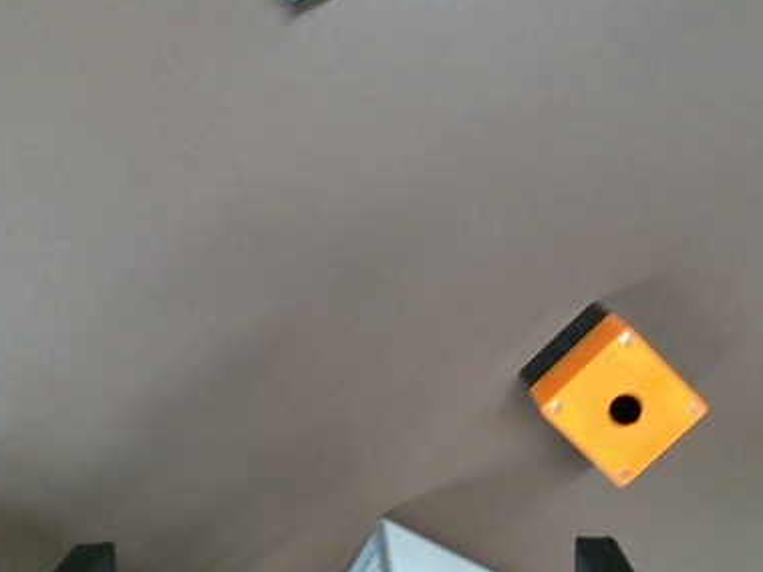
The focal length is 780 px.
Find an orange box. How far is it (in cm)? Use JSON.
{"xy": [600, 383], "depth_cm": 46.6}
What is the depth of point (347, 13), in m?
0.466
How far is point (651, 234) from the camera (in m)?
0.511
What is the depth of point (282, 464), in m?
0.532
